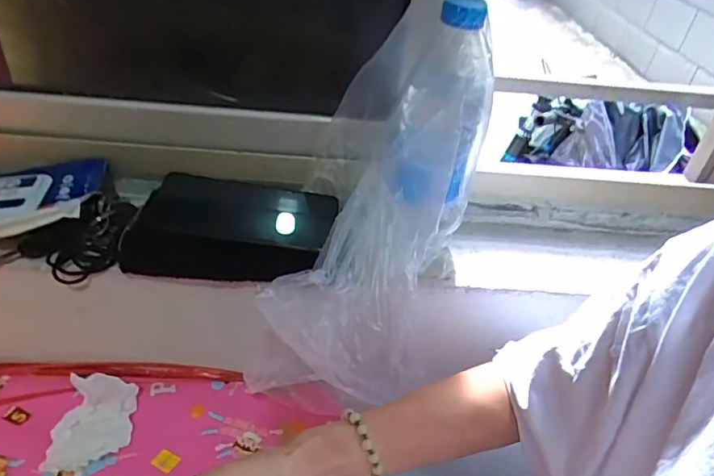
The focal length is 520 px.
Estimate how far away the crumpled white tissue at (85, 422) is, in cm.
48.4
